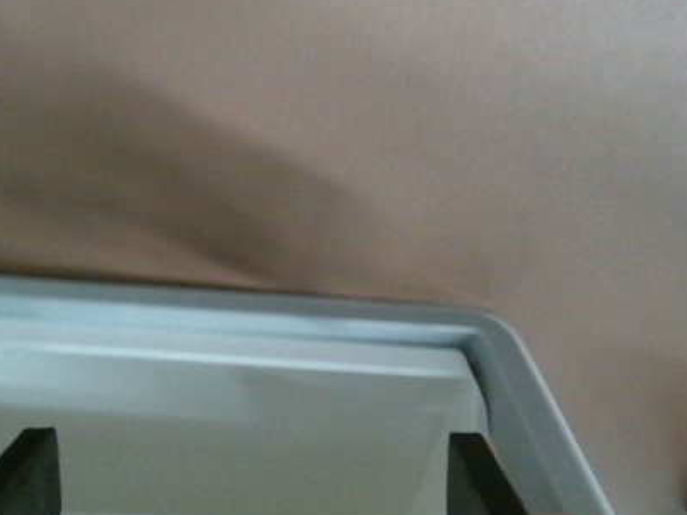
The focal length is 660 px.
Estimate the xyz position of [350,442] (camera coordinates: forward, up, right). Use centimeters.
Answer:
(22.9, -6.3, 0.2)

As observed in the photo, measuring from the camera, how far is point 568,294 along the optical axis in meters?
0.23

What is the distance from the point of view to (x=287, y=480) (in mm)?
240

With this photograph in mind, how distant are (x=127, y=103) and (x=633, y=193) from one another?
0.508 feet

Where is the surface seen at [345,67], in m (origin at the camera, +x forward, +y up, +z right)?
(0.179, 0.052, 0.000)

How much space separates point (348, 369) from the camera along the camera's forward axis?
0.21m

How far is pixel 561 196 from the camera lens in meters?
0.21

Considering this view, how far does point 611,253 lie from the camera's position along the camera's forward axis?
0.22 metres

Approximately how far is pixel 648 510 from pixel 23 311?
27.1cm

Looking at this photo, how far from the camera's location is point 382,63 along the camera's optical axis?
0.588 feet

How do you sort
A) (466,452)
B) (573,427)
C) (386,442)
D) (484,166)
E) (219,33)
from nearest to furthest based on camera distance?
(466,452) < (219,33) < (484,166) < (386,442) < (573,427)

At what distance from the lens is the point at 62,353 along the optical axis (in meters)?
0.19

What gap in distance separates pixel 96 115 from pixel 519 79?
0.391ft

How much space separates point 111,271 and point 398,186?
96mm

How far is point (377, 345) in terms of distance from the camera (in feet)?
0.72

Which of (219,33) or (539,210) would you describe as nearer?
(219,33)

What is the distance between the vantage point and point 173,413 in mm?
214

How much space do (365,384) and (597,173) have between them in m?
0.10

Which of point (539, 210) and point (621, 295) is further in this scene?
point (621, 295)

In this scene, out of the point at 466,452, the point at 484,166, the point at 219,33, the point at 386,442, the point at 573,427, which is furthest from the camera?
the point at 573,427

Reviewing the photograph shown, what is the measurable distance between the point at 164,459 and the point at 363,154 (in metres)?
0.13

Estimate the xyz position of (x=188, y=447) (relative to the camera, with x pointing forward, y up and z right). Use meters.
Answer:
(0.225, -0.064, -0.053)

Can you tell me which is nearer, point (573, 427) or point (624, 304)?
point (624, 304)
